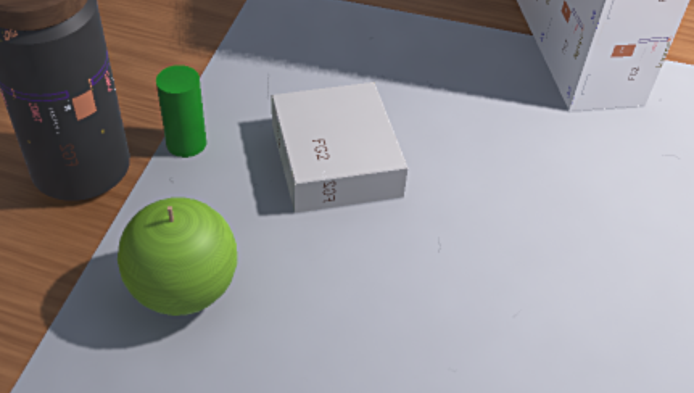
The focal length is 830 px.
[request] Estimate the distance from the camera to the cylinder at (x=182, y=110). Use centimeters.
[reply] 52.0 centimeters.
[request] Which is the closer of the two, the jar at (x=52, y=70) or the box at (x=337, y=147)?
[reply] The jar.
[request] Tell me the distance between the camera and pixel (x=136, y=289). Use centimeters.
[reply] 43.4 centimeters.
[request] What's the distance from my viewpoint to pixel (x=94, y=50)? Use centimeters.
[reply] 45.3 centimeters.
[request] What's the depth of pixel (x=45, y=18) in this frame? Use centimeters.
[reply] 42.0 centimeters.
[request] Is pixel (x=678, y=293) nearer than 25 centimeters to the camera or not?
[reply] No.
